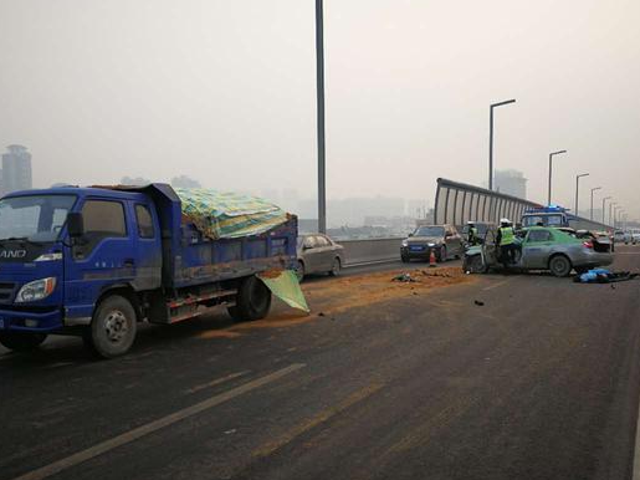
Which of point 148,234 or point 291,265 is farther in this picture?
point 291,265

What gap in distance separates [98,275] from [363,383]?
354 centimetres

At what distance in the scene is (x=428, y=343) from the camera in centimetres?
770

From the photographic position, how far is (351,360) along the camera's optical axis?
267 inches

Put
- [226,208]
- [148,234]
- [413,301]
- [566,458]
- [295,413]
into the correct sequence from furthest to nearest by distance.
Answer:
[413,301] → [226,208] → [148,234] → [295,413] → [566,458]

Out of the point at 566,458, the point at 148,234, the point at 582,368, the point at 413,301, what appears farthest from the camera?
the point at 413,301

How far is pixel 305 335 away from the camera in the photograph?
845 cm

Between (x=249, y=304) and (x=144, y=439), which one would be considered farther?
(x=249, y=304)

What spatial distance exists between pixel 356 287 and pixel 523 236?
690 centimetres

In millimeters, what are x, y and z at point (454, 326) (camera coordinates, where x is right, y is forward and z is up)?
(2176, 9043, -1404)

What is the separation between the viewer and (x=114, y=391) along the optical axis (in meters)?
5.61

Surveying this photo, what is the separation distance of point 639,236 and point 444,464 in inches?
2452

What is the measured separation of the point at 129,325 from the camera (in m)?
7.30

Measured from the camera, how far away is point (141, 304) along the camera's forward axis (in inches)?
307

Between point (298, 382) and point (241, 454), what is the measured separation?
187 centimetres

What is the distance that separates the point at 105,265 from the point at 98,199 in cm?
86

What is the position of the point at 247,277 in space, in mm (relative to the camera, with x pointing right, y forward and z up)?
(-1274, 9792, -672)

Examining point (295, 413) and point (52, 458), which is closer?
point (52, 458)

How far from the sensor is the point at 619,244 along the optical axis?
57621 millimetres

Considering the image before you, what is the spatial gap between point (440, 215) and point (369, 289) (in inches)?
834

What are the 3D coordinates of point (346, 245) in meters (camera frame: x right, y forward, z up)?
(1.17, 24.94, -0.26)

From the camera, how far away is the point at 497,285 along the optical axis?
1511 centimetres

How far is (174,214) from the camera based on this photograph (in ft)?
26.0
